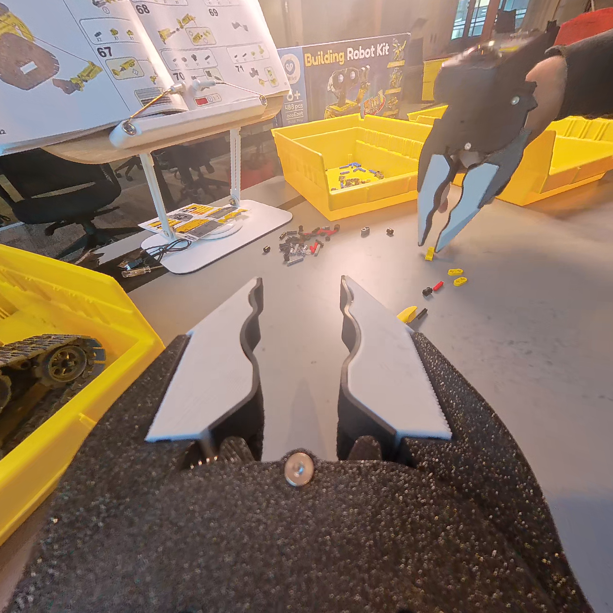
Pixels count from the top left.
In terms of distance to the camera, which is greater: the spot at 259,48 or the tracked model at 49,361?
the spot at 259,48
Compute the depth of the spot at 209,81 in camera coordinates.
31.0cm
Need depth of the spot at 527,2 from the camera.
305.4cm
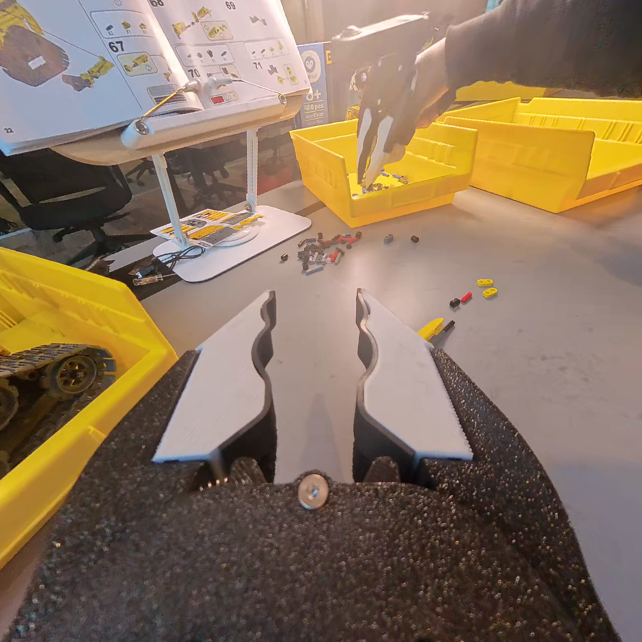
In terms of distance to the camera, which is greater: the tracked model at 55,375 or the white book stand at 243,239?
the white book stand
Compute the depth of the open instruction booklet at 139,59 in camera coordinates.
25.0cm
Need depth of the dark sleeve at 542,45 from the camera.
28.1cm
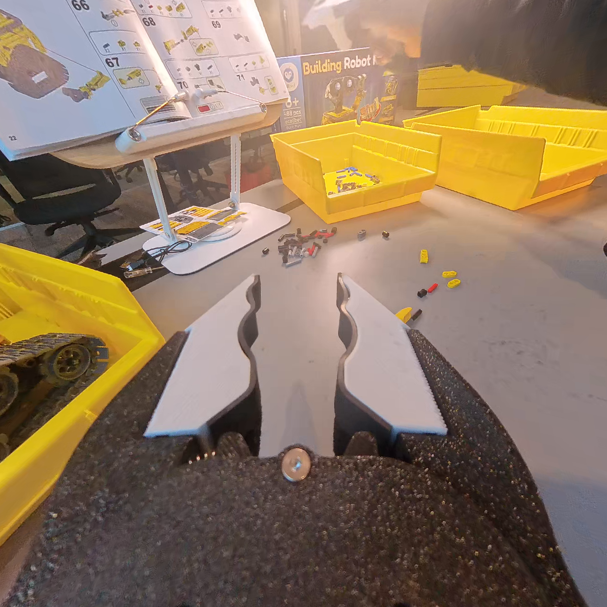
In terms of distance to the camera, which is greater: the grey table at 492,361 or the booklet at 131,65?
the booklet
Compute the depth of the yellow bin at 137,341 in camera coordinates.
21.4cm
Need depth of the dark sleeve at 525,42 from the camera.
26.8cm
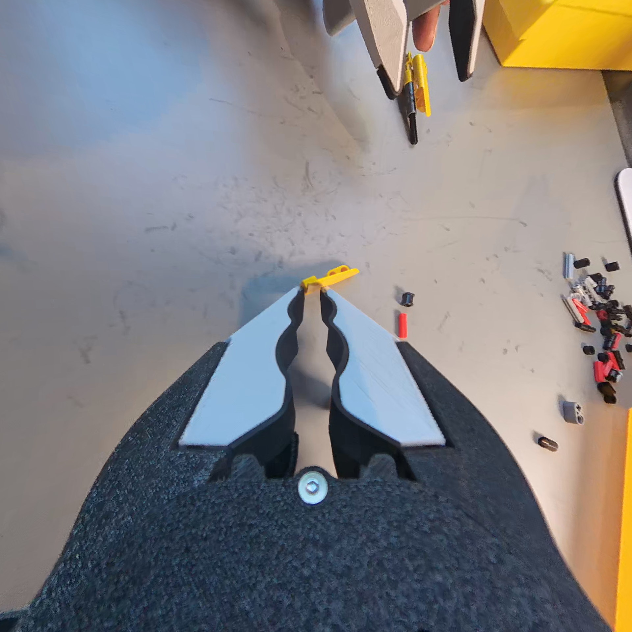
In terms of distance to the camera, which is greater: the spot at 601,422 or the spot at 338,207?
the spot at 601,422
Compute the depth of the flat yellow beam at 337,275 in camera coordinates.
16.1cm
Need depth of the red pin at 403,325 from the camera.
16.9cm
